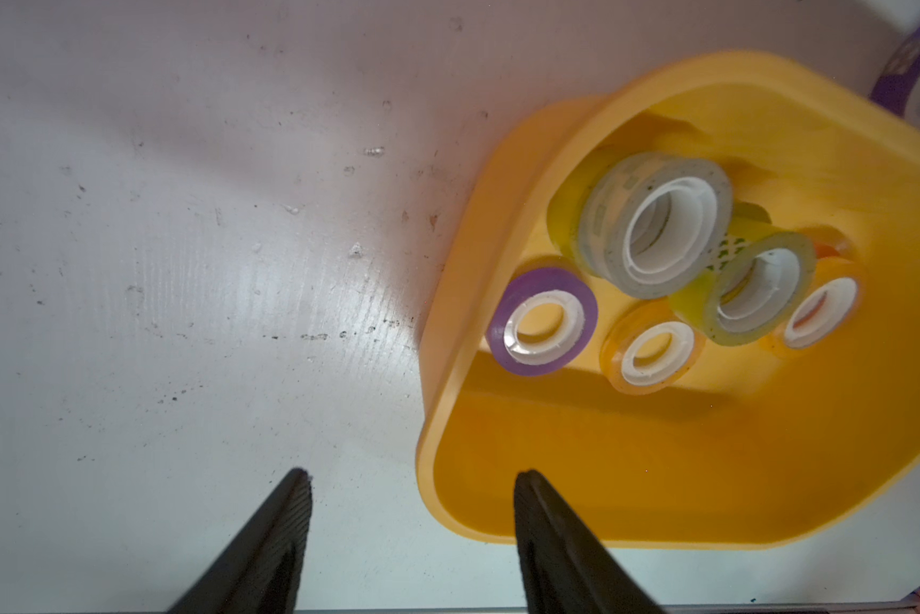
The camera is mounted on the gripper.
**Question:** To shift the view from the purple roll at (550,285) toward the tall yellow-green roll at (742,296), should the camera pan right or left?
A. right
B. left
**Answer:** A. right

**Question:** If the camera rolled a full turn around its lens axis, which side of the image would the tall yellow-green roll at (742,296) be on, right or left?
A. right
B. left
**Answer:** A. right

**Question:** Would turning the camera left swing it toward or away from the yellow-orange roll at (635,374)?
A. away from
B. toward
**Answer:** A. away from

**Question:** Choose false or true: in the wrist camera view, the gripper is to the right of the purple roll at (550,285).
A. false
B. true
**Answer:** A. false

